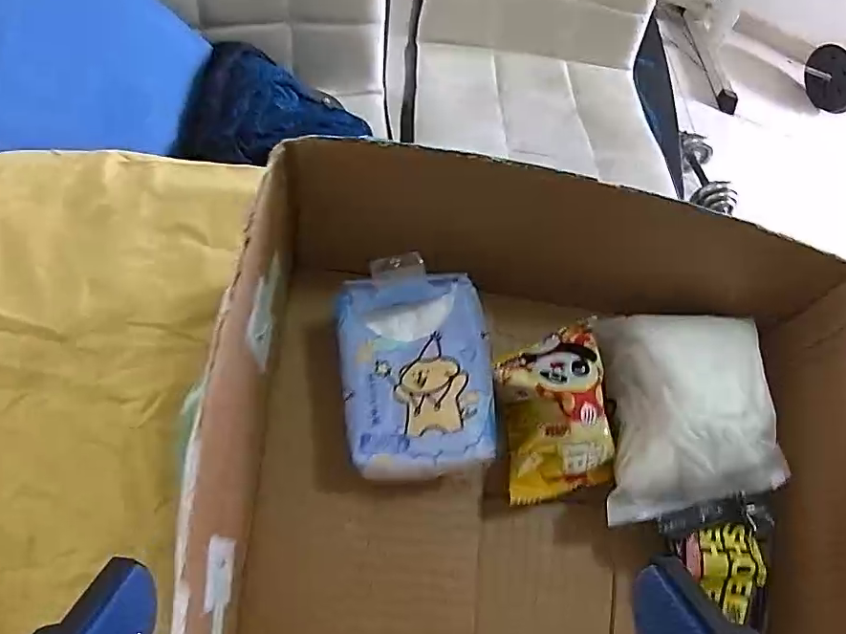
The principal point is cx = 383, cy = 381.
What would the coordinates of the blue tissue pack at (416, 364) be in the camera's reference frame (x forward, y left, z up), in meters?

(0.274, -0.009, 0.008)

